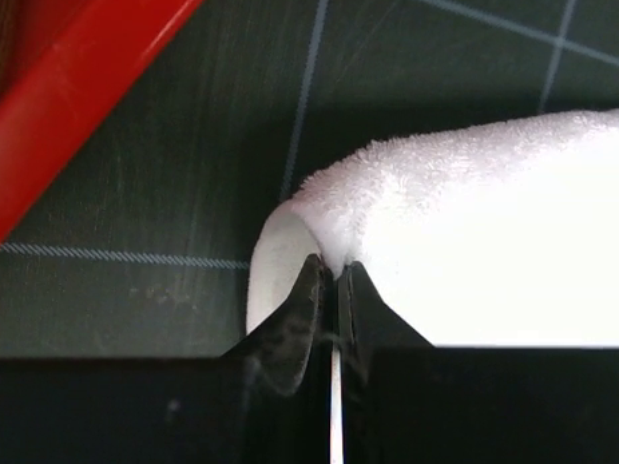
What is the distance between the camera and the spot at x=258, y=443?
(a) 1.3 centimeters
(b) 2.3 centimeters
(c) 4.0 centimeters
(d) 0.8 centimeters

(c) 4.0 centimeters

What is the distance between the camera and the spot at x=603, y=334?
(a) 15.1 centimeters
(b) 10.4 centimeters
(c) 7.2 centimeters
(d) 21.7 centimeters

(d) 21.7 centimeters

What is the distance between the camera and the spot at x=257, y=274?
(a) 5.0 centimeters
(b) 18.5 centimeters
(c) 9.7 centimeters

(b) 18.5 centimeters

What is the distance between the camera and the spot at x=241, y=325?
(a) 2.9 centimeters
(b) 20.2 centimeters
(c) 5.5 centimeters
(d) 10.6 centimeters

(b) 20.2 centimeters

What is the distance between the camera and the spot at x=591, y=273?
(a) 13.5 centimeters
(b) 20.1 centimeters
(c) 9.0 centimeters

(b) 20.1 centimeters

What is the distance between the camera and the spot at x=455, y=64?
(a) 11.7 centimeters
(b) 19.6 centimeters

(b) 19.6 centimeters

